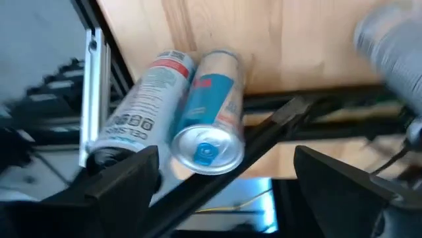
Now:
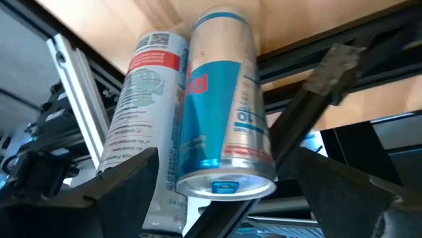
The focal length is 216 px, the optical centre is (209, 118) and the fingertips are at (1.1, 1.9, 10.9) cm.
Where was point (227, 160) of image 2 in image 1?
[217, 124]
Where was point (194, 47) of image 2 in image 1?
[203, 65]
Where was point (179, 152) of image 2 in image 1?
[180, 119]
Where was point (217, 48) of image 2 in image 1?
[219, 68]
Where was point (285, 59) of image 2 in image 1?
[260, 101]
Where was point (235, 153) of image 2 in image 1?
[224, 121]
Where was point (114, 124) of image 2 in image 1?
[132, 94]
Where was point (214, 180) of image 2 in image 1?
[202, 141]
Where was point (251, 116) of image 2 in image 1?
[236, 108]
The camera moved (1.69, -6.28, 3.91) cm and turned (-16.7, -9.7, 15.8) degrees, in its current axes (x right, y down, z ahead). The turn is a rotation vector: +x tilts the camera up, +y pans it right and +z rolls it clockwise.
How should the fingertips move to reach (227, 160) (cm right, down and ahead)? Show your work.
Match in image 1: (217, 124)
Lens distortion: small
With the camera's turn undone = (217, 124) rotated by (16.7, 9.7, -15.8) degrees = (247, 52)
Shift in y = 52 - 160 = -108 px
Pixels from centre = 52 - 118 = -66 px
Depth = (focal length × move down - pixels from centre × move ahead) / shift = (216 × (-6.28) - (-66) × 3.91) / (-108) = (-1356.48 - (-258.06)) / (-108) = -1098.42 / (-108) = 10.2 cm
Right of the camera = (x - centre x) × depth / focal length = (227 - 209) × 10.2 / 216 = 0.8 cm
Down from the camera = (y - centre y) × depth / focal length = (160 - 118) × 10.2 / 216 = 2.0 cm
Offset = (right, down, depth) - fingertips = (0.8, 2.0, 10.2) - (1.1, 1.9, 10.9) = (-0.3, 0.1, -0.7) cm
Would closing now pinch that exact spot? yes
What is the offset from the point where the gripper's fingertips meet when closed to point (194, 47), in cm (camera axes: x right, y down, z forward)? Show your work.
Match in image 1: (203, 65)
Lens distortion: small
With the camera's turn undone = (203, 65) rotated by (16.7, 9.7, -15.8) degrees = (215, -10)
Shift in y = -10 - 47 = -57 px
Pixels from centre = -10 - 118 = -128 px
Depth = (focal length × move down - pixels from centre × move ahead) / shift = (216 × (-6.28) - (-128) × 3.91) / (-57) = (-1356.48 - (-500.48)) / (-57) = -856 / (-57) = 15.0 cm
Right of the camera = (x - centre x) × depth / focal length = (194 - 209) × 15.0 / 216 = -1.0 cm
Down from the camera = (y - centre y) × depth / focal length = (47 - 118) × 15.0 / 216 = -4.9 cm
Offset = (right, down, depth) - fingertips = (-1.0, -4.9, 15.0) - (1.1, 1.9, 10.9) = (-2.1, -6.8, 4.1) cm
Would closing now pinch that exact spot? no
